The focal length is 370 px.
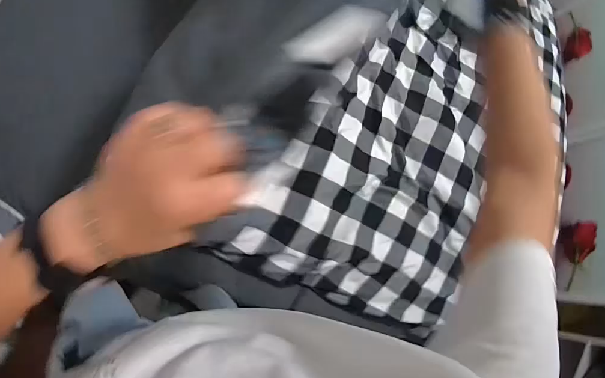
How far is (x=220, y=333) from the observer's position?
30.0 cm

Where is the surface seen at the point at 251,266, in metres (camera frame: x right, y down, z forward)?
(-0.109, 0.178, 0.829)

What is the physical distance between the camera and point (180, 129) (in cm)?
21.0

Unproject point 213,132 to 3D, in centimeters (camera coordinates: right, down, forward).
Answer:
(-5.4, -3.4, 21.9)

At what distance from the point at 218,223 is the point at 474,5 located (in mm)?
295

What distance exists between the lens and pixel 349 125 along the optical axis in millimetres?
907

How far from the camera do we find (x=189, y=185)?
20.9 centimetres

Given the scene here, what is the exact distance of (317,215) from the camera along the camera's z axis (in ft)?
2.749

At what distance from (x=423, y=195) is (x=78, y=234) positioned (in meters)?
0.879

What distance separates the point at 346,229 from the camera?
0.881 metres

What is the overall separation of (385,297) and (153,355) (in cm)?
78.0

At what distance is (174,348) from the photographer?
27.0 cm

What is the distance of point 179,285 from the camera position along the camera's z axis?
2.619ft

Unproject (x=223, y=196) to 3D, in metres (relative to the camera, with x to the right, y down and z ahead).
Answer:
(-0.048, 0.005, 0.223)

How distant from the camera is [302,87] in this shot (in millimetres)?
267
